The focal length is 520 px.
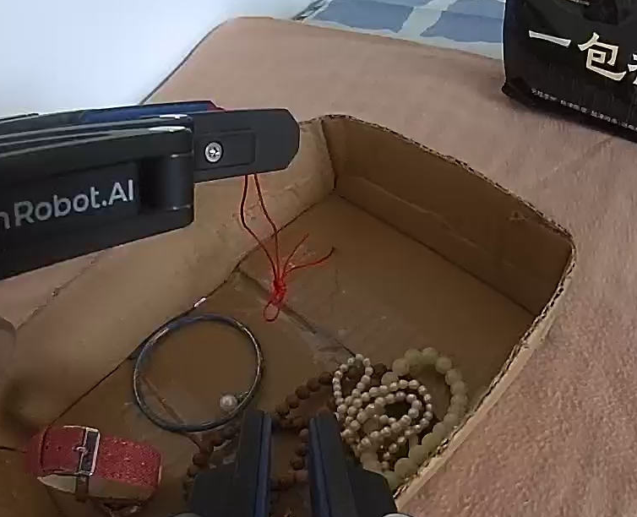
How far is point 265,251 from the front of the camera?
301 millimetres

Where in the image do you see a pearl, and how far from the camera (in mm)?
[228, 402], 239 mm

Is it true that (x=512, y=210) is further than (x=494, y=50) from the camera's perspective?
No

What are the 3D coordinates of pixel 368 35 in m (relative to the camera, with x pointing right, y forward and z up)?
(0.050, 0.456, 0.209)

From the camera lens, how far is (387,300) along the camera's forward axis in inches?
10.50

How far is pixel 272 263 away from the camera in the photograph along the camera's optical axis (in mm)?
295

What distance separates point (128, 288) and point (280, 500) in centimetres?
13.1

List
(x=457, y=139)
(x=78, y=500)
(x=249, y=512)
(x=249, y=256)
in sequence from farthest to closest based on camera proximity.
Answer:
(x=457, y=139) > (x=249, y=256) > (x=78, y=500) > (x=249, y=512)

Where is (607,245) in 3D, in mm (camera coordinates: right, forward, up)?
(169, 270, 10)

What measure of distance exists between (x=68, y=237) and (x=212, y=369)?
19.2 centimetres

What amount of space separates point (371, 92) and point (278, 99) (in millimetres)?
77

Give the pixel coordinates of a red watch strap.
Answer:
(99, 454)

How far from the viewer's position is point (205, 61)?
1.523 feet

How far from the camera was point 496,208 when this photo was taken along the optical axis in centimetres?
23.1

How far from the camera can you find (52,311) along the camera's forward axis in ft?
0.75

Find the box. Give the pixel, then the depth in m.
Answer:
(535, 283), 0.233 m

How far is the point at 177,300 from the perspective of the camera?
27.8cm

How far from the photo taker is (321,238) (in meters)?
0.30

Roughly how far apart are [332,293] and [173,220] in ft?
0.61

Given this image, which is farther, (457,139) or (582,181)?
(457,139)
